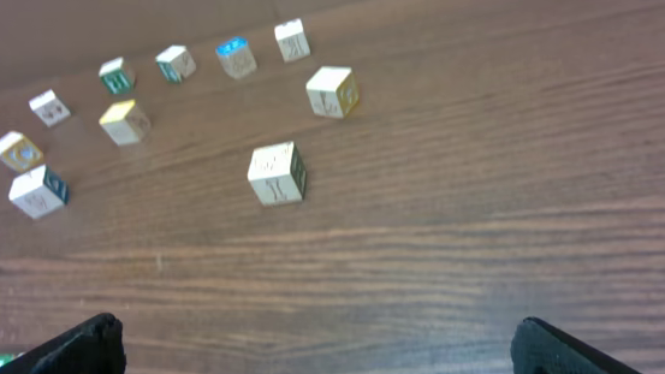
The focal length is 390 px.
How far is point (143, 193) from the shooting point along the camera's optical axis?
0.34 meters

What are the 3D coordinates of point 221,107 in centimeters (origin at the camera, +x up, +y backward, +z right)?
(8.2, -40.3, -11.4)

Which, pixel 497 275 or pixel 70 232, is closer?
pixel 497 275

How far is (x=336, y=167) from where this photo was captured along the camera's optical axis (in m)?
0.29

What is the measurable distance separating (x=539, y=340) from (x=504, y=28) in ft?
1.15

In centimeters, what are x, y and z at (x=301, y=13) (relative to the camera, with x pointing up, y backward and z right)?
(23.3, -52.8, -4.2)

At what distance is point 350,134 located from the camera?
0.31 m

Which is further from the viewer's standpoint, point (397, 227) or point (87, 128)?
point (87, 128)

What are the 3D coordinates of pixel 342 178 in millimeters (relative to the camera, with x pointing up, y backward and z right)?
(6, -281, 7)

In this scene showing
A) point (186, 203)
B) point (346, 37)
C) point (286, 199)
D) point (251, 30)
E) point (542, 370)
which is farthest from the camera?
point (251, 30)

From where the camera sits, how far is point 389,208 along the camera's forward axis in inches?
9.81

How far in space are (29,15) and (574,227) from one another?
0.74 metres

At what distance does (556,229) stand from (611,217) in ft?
0.09

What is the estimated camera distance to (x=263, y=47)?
0.48 meters

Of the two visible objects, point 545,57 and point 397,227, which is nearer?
point 397,227

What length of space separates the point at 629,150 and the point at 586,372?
0.698 feet

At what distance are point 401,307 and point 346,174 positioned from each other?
110mm

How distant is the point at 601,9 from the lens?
13.52 inches

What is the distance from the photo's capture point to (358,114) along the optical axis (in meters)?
0.33

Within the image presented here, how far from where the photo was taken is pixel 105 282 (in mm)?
271

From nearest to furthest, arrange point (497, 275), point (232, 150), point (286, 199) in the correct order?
point (497, 275), point (286, 199), point (232, 150)

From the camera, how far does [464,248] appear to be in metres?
0.21
